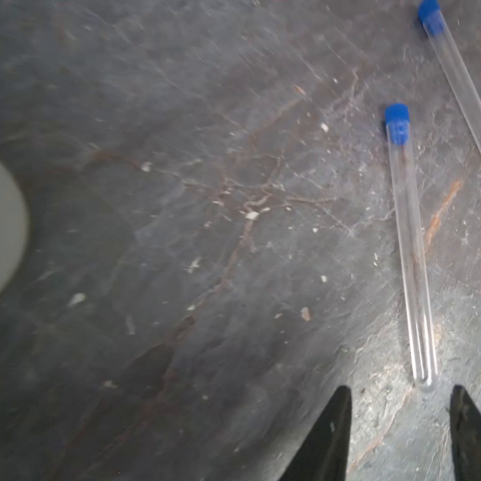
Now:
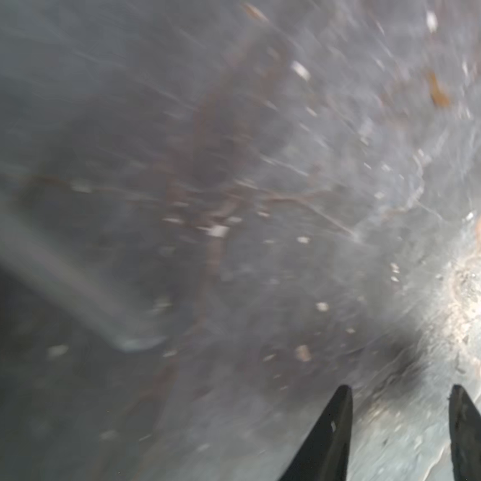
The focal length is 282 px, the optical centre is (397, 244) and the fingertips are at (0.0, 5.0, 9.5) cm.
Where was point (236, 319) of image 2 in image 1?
[255, 282]
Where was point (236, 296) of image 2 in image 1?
[259, 264]
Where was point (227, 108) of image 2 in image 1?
[272, 138]
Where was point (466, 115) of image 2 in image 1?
[420, 171]
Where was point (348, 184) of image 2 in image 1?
[348, 198]
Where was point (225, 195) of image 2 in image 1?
[262, 192]
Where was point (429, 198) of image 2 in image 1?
[398, 215]
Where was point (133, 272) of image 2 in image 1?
[175, 237]
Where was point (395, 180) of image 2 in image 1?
[378, 201]
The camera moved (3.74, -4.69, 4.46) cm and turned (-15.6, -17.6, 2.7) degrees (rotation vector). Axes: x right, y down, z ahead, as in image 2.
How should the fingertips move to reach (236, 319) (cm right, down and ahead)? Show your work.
Match in image 1: (255, 282)
Lens distortion: small
With the camera's turn undone = (255, 282) rotated by (15.6, 17.6, -2.7) degrees = (352, 208)
Parallax in x = 352 − 236 = 116 px
Pixels from centre = 352 − 397 = -45 px
Depth = (focal length × move right − pixels from centre × move ahead) / parallax = (282 × 3.74 − (-45) × 4.46) / 116 = (1054.68 − (-200.7)) / 116 = 1255.38 / 116 = 10.8 cm
Right of the camera ≈ -6.2 cm
Down from the camera ≈ 2.7 cm
From the fingertips = (right, down, depth) − fingertips = (-6.2, 2.7, 10.8) − (0.0, 5.0, 9.5) = (-6.2, -2.3, 1.3) cm
Between the fingers? no
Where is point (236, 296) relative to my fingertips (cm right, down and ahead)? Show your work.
Match in image 1: (259, 264)
Lens distortion: small
With the camera's turn undone = (259, 264) rotated by (15.6, 17.6, -2.7) degrees = (353, 192)
Parallax in x = 353 − 236 = 117 px
Pixels from centre = 353 − 397 = -44 px
Depth = (focal length × move right − pixels from centre × move ahead) / parallax = (282 × 3.74 − (-44) × 4.46) / 117 = (1054.68 − (-196.24)) / 117 = 1250.92 / 117 = 10.7 cm
Right of the camera = (x − centre x) × depth / focal length = (236 − 397) × 10.7 / 282 = -6.1 cm
Down from the camera = (y − centre y) × depth / focal length = (296 − 244) × 10.7 / 282 = 2.0 cm
From the fingertips = (right, down, depth) − fingertips = (-6.1, 2.0, 10.7) − (0.0, 5.0, 9.5) = (-6.1, -3.0, 1.2) cm
Between the fingers? no
